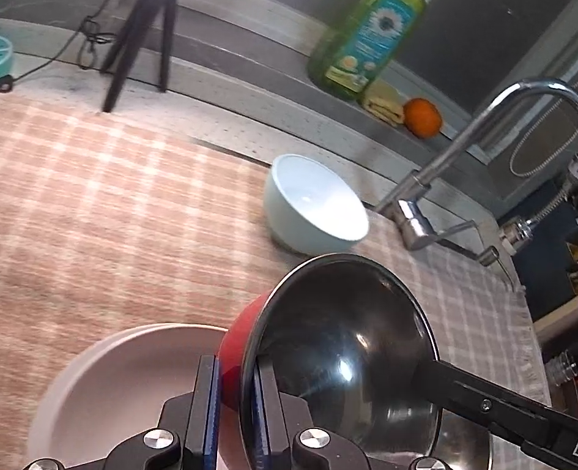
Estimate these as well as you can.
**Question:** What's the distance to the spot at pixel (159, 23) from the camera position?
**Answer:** Seen from the camera, the spot at pixel (159, 23) lies at a depth of 0.403 meters.

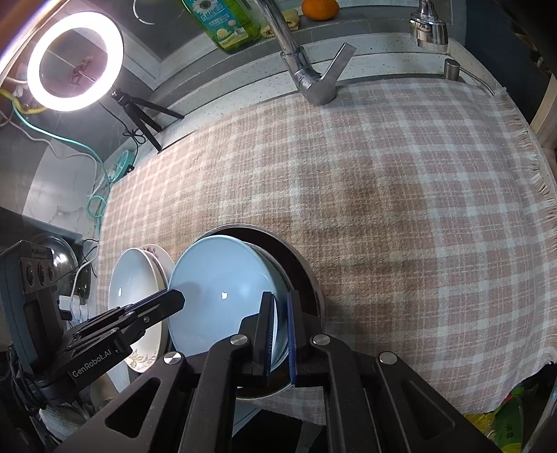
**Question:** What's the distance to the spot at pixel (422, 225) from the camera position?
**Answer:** Seen from the camera, the spot at pixel (422, 225) lies at a depth of 0.178 meters.

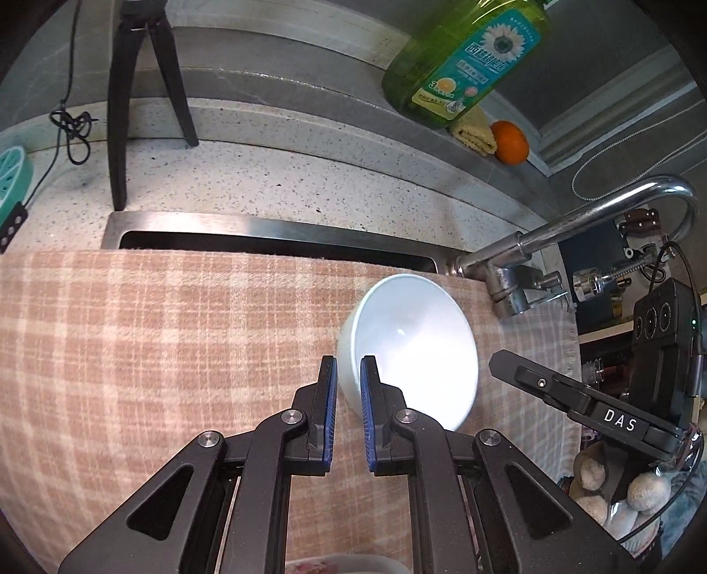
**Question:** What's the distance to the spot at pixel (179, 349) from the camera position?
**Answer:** Seen from the camera, the spot at pixel (179, 349) lies at a depth of 0.148 meters.

